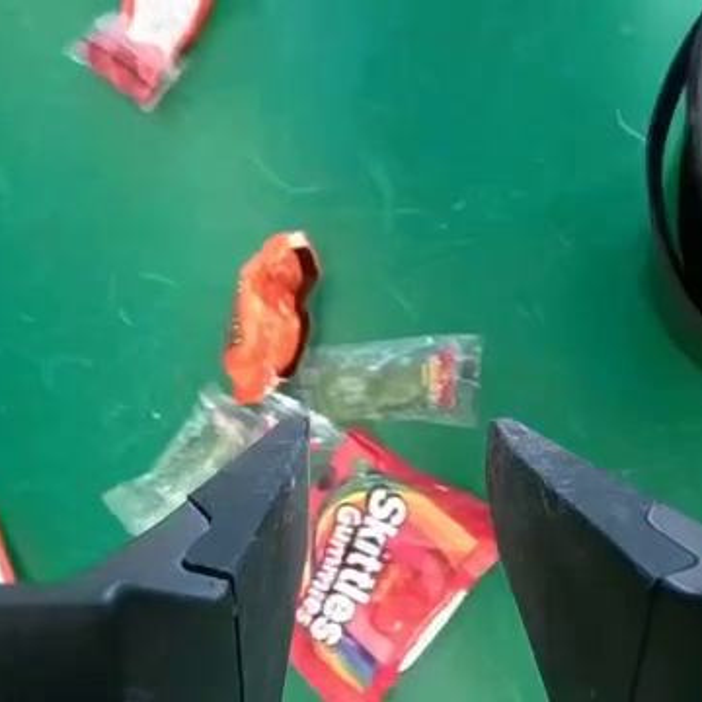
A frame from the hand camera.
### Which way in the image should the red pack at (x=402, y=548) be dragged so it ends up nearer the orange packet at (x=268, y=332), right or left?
left

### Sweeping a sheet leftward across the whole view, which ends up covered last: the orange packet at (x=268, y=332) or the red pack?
the orange packet

